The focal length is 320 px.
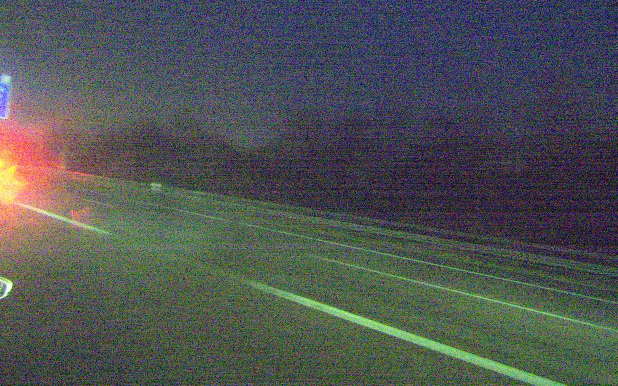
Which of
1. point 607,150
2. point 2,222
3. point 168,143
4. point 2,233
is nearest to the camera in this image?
point 2,233

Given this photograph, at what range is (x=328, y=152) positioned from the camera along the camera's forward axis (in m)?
27.1

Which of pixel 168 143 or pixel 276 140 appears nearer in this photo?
pixel 276 140

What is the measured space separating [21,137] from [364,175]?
36.8 m

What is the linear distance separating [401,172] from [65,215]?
2096cm

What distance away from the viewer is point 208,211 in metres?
21.8

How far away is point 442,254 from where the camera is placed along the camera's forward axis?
13.9m

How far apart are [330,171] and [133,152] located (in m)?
25.3

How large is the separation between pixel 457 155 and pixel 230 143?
1166 inches

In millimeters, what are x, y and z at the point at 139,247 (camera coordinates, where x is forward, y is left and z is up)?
(7257, 3895, -1018)

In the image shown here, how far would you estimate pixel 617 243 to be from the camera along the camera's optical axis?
1609 cm

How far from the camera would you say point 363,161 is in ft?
82.7

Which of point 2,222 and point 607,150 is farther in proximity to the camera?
point 607,150

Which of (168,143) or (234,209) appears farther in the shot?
(168,143)

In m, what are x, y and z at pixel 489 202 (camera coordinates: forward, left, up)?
(18.06, -10.16, -0.04)

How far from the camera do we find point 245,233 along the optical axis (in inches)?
473

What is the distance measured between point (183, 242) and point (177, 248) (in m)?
0.96

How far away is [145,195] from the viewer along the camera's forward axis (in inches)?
1053

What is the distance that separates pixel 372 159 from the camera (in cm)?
2642

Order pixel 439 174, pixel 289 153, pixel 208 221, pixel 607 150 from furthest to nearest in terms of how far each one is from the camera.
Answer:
pixel 289 153 → pixel 439 174 → pixel 607 150 → pixel 208 221

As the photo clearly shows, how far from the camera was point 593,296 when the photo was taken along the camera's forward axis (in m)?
9.03

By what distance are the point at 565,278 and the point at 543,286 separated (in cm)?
345

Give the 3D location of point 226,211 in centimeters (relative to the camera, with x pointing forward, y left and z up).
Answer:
(2163, 575, -62)
